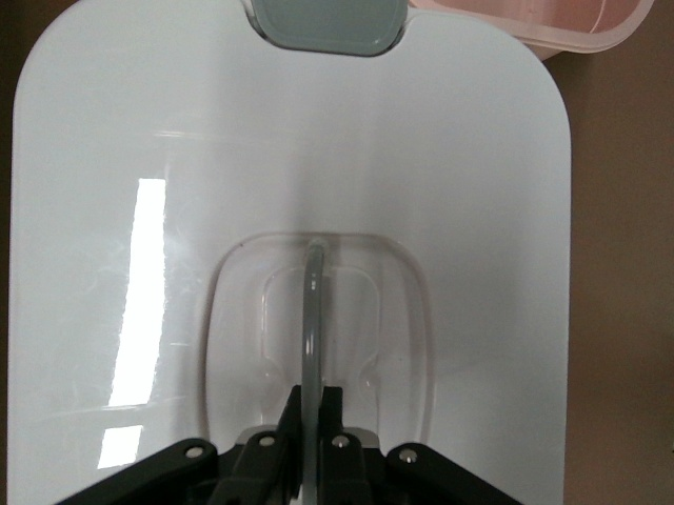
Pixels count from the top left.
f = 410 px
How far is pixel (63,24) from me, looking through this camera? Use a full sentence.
From the viewpoint of this photo, pixel (63,24) is 15.7 centimetres away.
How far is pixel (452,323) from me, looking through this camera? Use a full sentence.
From the viewpoint of this photo, pixel (452,323) is 19.4 centimetres away.
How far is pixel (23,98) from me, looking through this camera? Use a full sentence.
From the viewpoint of this photo, pixel (23,98) is 15.6 centimetres away.
